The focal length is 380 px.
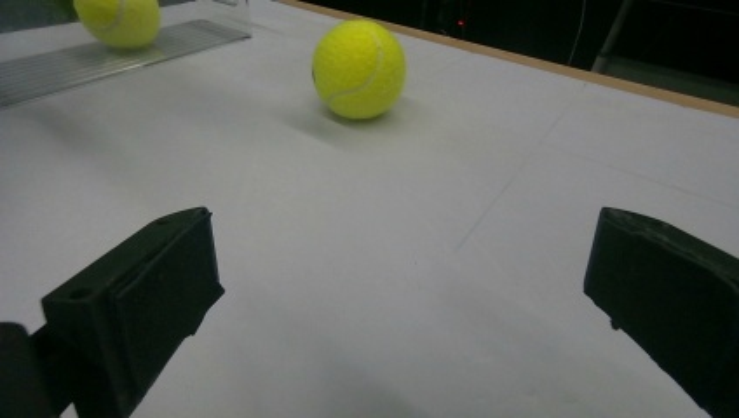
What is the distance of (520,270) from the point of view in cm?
17.4

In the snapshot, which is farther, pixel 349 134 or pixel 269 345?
pixel 349 134

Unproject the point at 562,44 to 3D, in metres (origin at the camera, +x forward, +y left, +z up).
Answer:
(1.429, -0.734, 0.624)

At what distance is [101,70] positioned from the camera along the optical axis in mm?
321

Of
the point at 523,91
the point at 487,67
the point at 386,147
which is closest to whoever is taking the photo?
the point at 386,147

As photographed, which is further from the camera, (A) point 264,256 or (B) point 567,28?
(B) point 567,28

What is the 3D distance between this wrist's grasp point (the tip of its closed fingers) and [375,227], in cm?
8.0

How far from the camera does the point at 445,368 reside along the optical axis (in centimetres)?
13.7

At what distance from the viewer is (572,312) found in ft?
0.520

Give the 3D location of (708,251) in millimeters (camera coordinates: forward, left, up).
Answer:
(70, -63, -8)

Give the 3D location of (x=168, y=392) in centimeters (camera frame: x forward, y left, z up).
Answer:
(12.6, 6.7, -6.2)

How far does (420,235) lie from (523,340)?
66 mm

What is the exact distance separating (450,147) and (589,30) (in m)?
1.453

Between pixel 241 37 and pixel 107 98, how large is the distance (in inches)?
6.73

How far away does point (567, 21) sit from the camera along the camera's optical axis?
1385 millimetres

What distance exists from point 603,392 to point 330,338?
0.327 ft

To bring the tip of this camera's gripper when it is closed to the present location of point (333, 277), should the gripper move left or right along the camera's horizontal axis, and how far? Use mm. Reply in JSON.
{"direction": "left", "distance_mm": 24}

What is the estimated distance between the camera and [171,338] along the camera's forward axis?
0.071m

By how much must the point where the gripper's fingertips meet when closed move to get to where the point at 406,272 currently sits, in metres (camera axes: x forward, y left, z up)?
(0.058, -0.008, -0.022)

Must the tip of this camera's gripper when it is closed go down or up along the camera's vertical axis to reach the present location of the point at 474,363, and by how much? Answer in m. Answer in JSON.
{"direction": "down", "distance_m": 0.050}

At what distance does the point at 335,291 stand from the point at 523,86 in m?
0.281

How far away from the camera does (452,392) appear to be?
13.1 centimetres

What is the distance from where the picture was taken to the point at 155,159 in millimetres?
230

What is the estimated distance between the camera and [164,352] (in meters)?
0.069

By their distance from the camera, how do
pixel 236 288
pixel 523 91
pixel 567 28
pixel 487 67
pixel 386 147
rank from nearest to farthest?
pixel 236 288 → pixel 386 147 → pixel 523 91 → pixel 487 67 → pixel 567 28

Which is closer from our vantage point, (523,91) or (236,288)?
(236,288)

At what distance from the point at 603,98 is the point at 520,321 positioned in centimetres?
27.0
